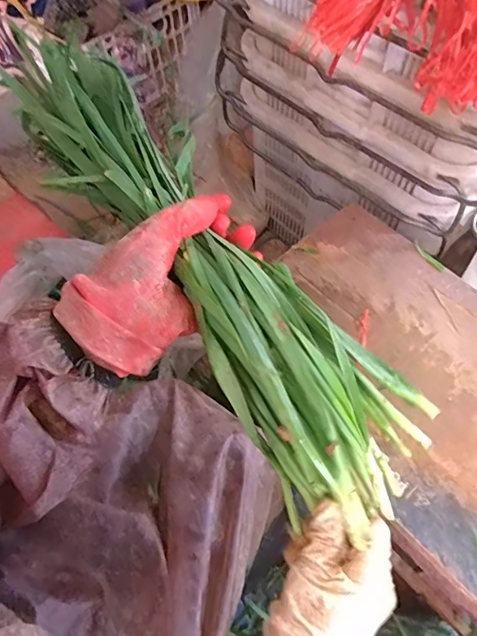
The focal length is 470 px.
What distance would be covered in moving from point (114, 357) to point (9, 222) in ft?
3.406

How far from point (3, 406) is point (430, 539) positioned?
0.441 metres

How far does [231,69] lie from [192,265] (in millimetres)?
775

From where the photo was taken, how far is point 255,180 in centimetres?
105.3

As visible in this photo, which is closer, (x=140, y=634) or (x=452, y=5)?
(x=140, y=634)

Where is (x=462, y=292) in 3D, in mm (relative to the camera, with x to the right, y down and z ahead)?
(307, -34, 641)

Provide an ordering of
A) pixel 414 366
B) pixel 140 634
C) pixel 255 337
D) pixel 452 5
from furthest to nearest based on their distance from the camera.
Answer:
pixel 414 366
pixel 452 5
pixel 140 634
pixel 255 337

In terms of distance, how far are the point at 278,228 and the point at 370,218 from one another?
427 mm

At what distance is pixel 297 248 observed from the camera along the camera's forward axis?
0.688 metres

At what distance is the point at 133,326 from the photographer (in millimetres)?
289

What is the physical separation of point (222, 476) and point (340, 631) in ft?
0.654

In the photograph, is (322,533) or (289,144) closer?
(322,533)

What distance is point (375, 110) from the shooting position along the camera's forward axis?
26.68 inches

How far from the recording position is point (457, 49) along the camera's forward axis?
42.5 centimetres

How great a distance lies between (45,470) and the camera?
0.281 meters

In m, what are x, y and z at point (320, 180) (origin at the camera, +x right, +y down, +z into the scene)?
(0.150, -0.251, 0.862)

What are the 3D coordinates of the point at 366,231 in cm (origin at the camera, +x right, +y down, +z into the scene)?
(18.9, -12.7, 69.1)

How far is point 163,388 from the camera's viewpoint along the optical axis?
554mm

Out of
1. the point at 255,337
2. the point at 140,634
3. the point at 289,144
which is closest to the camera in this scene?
the point at 255,337

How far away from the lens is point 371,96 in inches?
24.96

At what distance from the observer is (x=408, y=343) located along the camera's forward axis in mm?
607

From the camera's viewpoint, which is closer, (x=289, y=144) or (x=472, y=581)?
(x=472, y=581)

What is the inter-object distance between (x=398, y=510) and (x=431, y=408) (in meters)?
0.178
